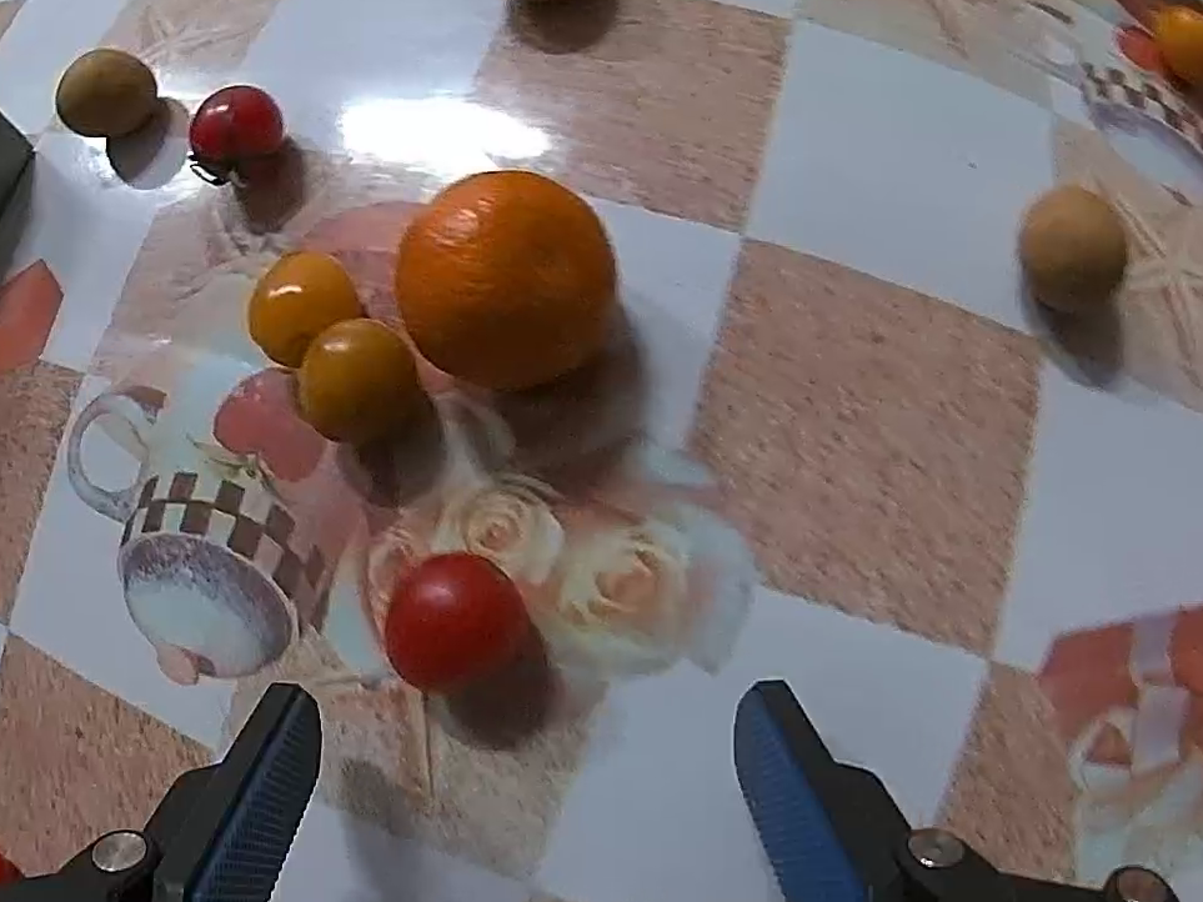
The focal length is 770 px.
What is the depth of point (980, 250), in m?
0.13
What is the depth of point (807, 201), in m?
0.14
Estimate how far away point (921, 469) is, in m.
0.13
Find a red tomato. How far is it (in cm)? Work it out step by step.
Location: (456, 621)
Edge pixels: (385, 647), (517, 589)
Span in the image = sqrt((517 - 385)^2 + (647 - 589)^2) = 144 px
Physical span: about 2.3 cm
Distance from the camera = focal length * physical span / span in the image = 770 * 2.3 / 144 = 12.3 cm
